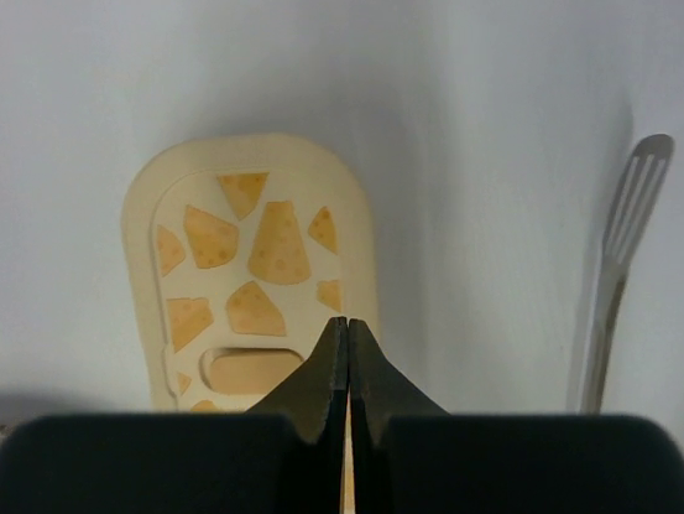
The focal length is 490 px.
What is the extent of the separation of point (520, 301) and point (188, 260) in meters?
0.154

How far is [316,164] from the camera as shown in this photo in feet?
0.582

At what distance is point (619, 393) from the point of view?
236 millimetres

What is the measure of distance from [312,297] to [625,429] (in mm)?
159

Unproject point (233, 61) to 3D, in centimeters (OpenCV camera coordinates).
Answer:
(-5.0, -9.0, 22.6)

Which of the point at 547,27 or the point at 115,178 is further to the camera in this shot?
the point at 115,178

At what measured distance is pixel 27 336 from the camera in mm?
265

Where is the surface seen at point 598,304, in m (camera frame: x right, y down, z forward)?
(0.124, 0.023, 0.229)

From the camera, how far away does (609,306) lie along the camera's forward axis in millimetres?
229

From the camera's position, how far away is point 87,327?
0.260 m

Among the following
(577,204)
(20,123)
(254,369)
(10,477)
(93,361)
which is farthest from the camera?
(93,361)

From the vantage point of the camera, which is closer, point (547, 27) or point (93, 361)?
point (547, 27)

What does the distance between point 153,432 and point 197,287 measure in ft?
0.560

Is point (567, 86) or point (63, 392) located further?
point (63, 392)

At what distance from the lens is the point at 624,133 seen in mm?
213

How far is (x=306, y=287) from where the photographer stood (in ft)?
0.619

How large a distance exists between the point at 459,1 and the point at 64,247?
0.740ft

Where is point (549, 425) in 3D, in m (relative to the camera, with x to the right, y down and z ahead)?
(0.015, 0.012, 0.034)

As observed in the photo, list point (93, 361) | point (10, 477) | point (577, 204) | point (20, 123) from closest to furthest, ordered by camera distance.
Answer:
point (10, 477)
point (577, 204)
point (20, 123)
point (93, 361)

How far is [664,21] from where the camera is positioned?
20.3cm

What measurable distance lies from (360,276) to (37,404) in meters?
0.213

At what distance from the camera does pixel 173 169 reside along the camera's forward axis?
0.189 m
